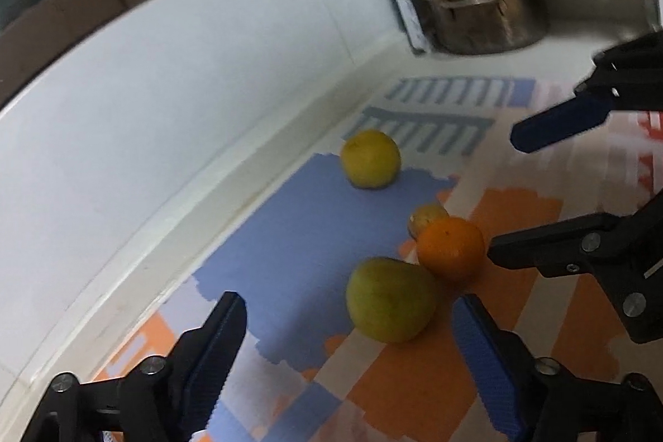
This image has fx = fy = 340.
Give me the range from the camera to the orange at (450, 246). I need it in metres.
Roughly 0.181 metres
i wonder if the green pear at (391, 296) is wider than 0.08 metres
No
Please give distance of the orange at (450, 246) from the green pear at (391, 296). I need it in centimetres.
Roughly 4.6 centimetres
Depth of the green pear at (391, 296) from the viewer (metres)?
Roughly 0.160 metres
